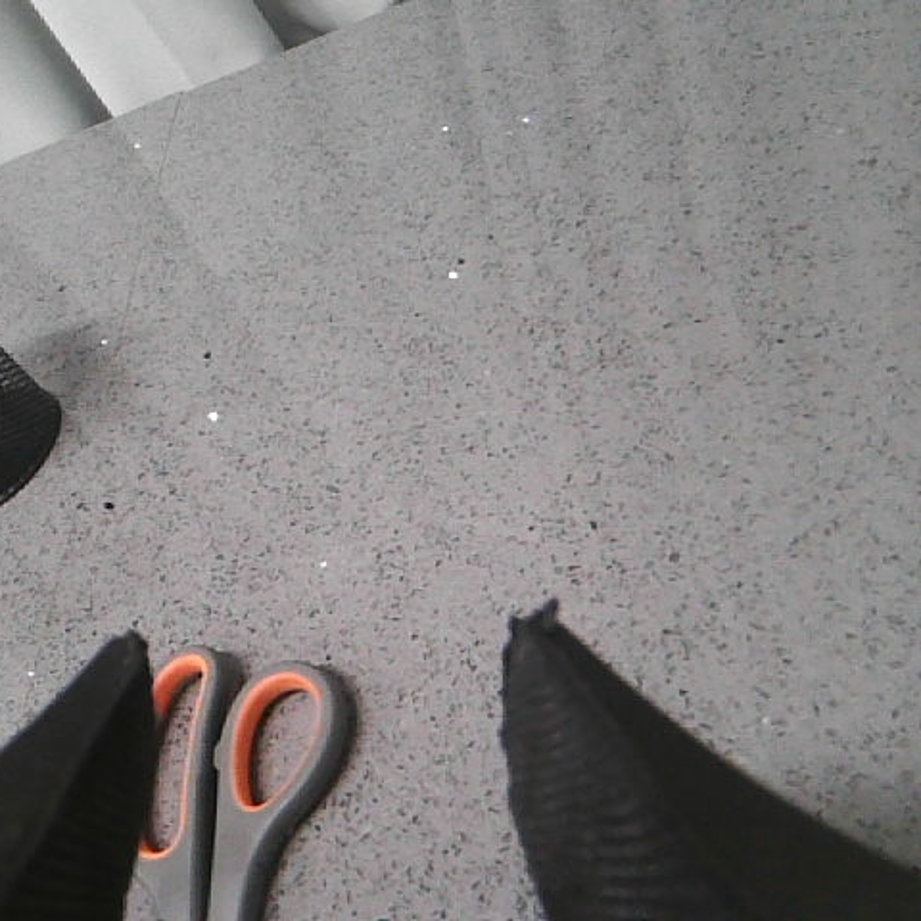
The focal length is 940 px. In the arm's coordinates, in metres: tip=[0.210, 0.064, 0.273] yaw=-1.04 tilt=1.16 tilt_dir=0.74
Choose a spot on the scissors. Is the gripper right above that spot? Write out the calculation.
Scissors: at (213, 873)
Spot straight below the gripper: below the picture
Gap right in the picture ≈ -0.110 m
Gap up in the picture ≈ 0.039 m
Picture right, in the arm's axes = (cos(yaw), sin(yaw)) = (cos(-1.04), sin(-1.04)) = (0.506, -0.862)
Picture up, in the arm's axes = (-sin(yaw), cos(yaw)) = (0.862, 0.506)
Move = gap right × picture right + gap up × picture up = -0.110 × (0.506, -0.862) + 0.039 × (0.862, 0.506) = (-0.022, 0.115) m
Goal = tip + move = (0.210, 0.064) + (-0.022, 0.115) = (0.188, 0.179) m
Distance to move = √((-0.022)² + 0.115²) = 0.117 m
Lined up (within 0.02 m)? 0.117 ≥ 0.02, so no
